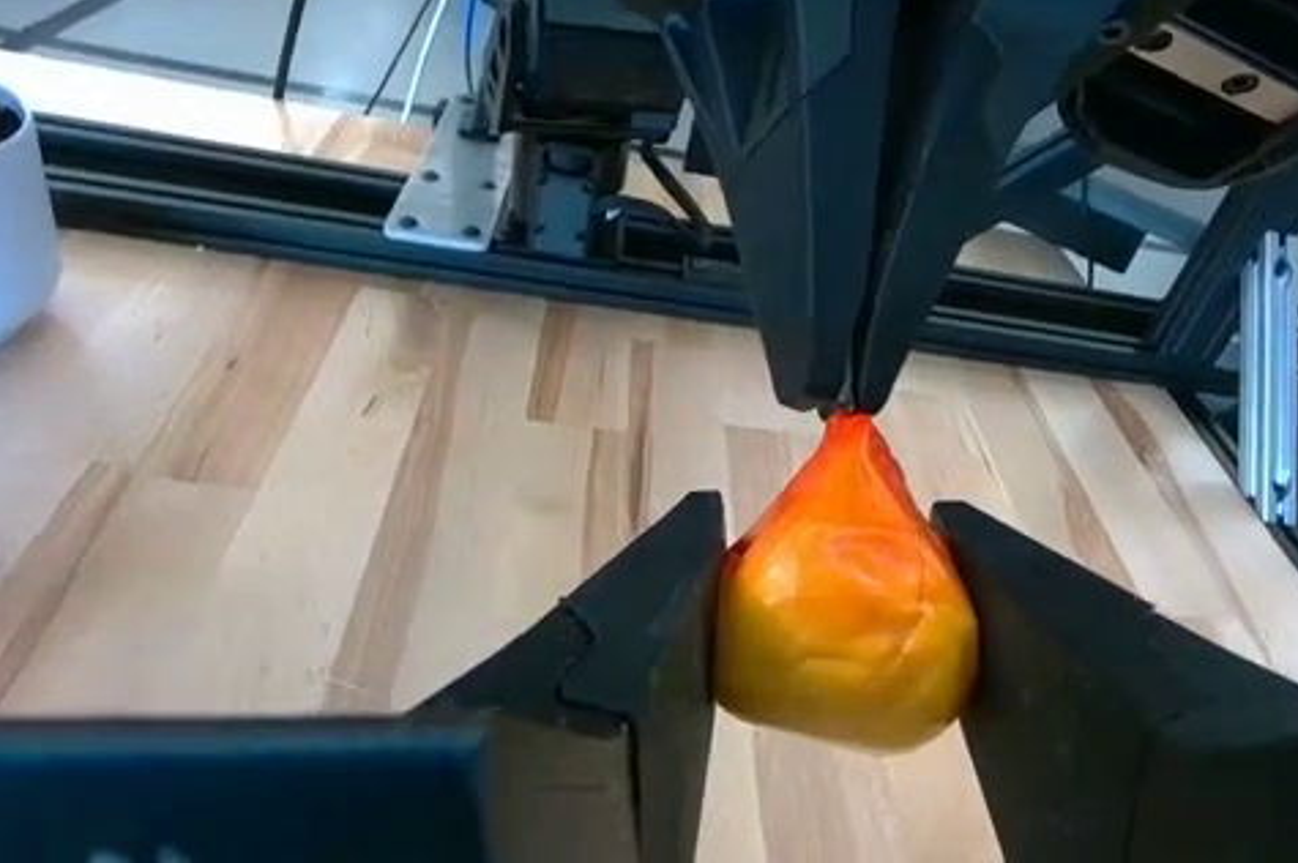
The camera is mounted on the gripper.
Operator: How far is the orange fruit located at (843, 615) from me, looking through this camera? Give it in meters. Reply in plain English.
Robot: Measured from the camera, the orange fruit located at (843, 615) is 0.083 meters away.
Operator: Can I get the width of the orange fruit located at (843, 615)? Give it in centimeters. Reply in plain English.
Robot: The real width of the orange fruit located at (843, 615) is roughly 2.4 centimeters.
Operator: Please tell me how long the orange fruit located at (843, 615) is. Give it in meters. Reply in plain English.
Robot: At its longest, the orange fruit located at (843, 615) measures roughly 0.035 meters.
